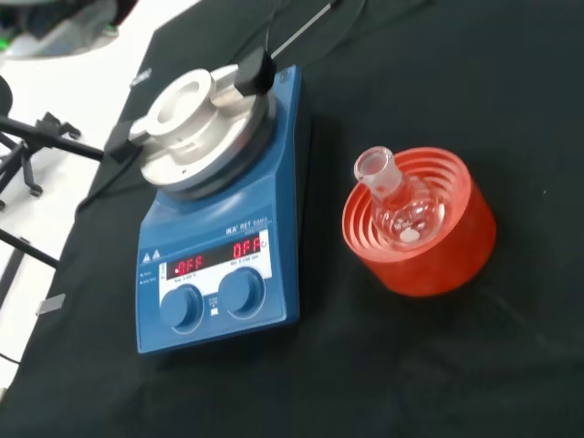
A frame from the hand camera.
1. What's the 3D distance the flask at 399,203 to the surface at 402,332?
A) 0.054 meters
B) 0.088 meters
B
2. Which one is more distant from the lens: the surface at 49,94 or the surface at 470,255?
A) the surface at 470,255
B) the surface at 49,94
B
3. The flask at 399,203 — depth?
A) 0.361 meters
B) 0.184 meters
A
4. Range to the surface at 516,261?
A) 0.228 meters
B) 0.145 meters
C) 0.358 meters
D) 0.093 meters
C
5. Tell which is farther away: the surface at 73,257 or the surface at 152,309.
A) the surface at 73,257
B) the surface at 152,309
A
